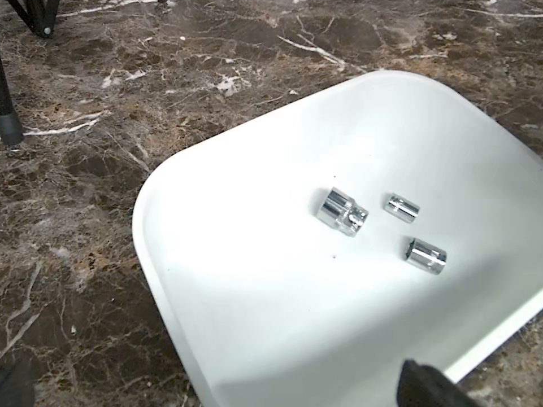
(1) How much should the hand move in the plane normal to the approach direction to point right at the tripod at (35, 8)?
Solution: 0.180 meters left, 0.049 meters up.
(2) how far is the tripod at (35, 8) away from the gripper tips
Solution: 0.383 meters.
